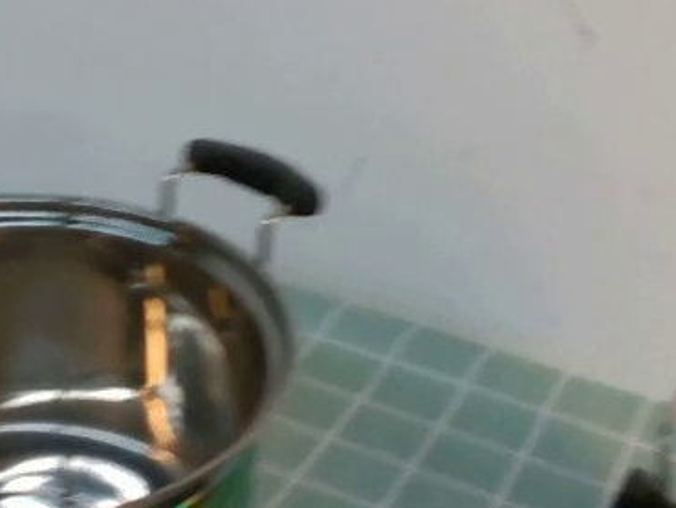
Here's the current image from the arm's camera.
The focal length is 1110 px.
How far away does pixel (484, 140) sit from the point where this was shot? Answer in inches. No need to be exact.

Close to 25 in.

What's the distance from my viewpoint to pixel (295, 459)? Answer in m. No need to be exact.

Roughly 0.54 m from the viewpoint.

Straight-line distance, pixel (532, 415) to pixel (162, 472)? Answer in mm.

202 mm

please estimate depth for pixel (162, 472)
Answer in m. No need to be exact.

Its depth is about 0.51 m.

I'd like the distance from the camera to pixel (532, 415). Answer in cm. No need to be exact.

Roughly 59 cm.

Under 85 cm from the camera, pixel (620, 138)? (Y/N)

Y

